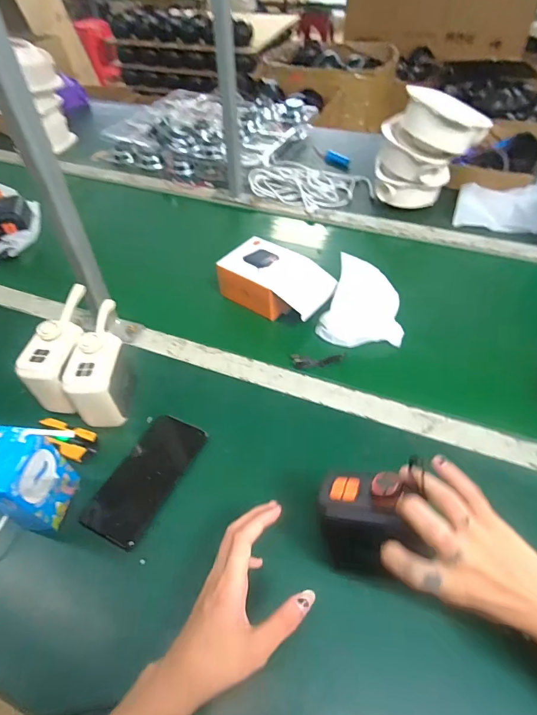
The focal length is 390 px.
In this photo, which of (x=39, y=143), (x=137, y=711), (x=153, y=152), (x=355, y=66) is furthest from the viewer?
(x=355, y=66)

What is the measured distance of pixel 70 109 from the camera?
1.338m

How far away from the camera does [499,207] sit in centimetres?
74.8

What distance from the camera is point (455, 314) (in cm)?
89.3

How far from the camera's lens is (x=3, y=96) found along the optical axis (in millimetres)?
387

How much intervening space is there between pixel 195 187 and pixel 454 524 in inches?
34.83

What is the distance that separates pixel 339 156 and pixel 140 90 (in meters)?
1.945

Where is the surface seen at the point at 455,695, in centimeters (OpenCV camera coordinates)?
(17.6, 32.0, 34.5)

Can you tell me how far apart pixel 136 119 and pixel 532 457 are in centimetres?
117.3

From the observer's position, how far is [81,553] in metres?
0.392

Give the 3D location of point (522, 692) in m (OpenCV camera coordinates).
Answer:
(0.228, 0.303, 0.329)

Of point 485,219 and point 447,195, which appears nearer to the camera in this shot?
point 485,219

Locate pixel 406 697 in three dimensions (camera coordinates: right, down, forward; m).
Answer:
(0.135, 0.334, 0.357)

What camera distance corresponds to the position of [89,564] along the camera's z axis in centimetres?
38.5

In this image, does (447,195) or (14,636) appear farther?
(447,195)

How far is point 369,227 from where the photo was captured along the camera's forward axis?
0.827 meters

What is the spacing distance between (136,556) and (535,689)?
39.1 cm

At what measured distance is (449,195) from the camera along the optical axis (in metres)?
0.838

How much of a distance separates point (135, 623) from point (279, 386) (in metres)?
0.315

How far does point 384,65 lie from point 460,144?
4.485 feet

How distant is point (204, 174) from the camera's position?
39.64 inches

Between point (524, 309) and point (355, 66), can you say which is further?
point (355, 66)

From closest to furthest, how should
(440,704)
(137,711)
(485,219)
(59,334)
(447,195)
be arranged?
(137,711), (440,704), (59,334), (485,219), (447,195)
